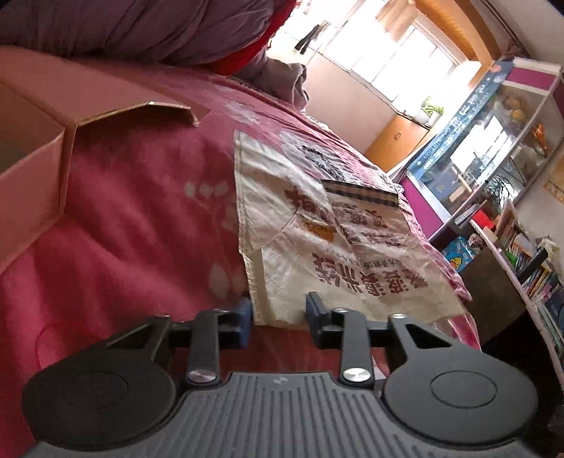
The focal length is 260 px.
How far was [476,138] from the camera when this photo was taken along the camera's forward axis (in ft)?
4.781

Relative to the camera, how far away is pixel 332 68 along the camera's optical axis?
8.818 ft

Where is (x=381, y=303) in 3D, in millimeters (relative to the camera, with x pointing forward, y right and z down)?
(226, 95, 65)

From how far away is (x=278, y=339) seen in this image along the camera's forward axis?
0.517ft

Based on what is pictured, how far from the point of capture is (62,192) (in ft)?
0.390

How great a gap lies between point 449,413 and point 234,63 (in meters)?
0.732

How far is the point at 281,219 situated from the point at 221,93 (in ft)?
1.401

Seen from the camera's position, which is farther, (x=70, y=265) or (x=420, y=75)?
(x=420, y=75)

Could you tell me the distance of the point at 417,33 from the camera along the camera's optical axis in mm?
2308

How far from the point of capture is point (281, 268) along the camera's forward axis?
16.9cm

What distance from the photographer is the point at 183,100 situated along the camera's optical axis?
1.096 ft

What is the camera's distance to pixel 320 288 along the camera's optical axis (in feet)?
0.587

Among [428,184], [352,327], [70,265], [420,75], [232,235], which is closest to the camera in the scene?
[352,327]

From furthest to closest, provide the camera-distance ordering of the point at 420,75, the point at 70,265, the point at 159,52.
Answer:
the point at 420,75
the point at 159,52
the point at 70,265

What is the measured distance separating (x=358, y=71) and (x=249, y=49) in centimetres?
285.5

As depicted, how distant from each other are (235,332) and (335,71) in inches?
132.93

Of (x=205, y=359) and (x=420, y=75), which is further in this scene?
(x=420, y=75)

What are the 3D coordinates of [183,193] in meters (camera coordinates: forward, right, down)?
(0.198, -0.076, -0.032)

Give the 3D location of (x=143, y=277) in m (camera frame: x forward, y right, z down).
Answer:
(0.134, -0.077, 0.024)

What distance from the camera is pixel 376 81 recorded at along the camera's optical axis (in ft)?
9.083

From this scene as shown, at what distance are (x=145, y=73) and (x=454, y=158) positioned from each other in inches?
80.06

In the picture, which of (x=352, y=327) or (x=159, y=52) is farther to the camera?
(x=159, y=52)

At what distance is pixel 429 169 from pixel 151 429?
222.4cm
